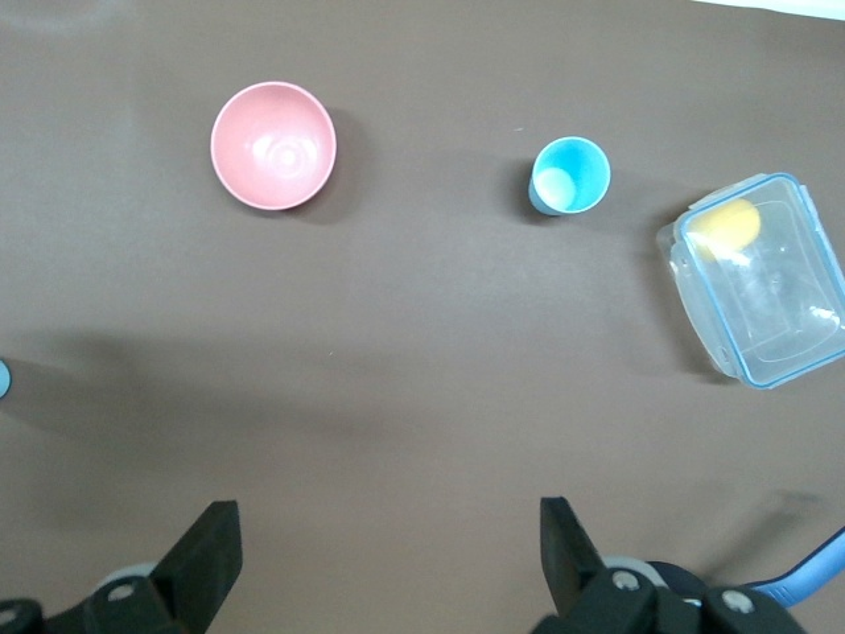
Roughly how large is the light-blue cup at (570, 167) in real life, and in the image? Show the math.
Physical span ≈ 8.6 cm
Endpoints: (570, 138), (570, 213)
Span in the image = 213 − 138 = 75 px
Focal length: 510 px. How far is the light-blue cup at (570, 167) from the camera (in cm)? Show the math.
Distance from the camera = focal length × physical span ÷ span in the image = 510 × 8.6 ÷ 75 = 58.5 cm
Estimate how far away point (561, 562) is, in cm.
12.4
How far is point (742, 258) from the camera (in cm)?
53.4
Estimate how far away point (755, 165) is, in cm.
58.4
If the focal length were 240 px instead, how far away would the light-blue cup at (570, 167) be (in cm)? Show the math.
Distance from the camera = focal length × physical span ÷ span in the image = 240 × 8.6 ÷ 75 = 27.5 cm
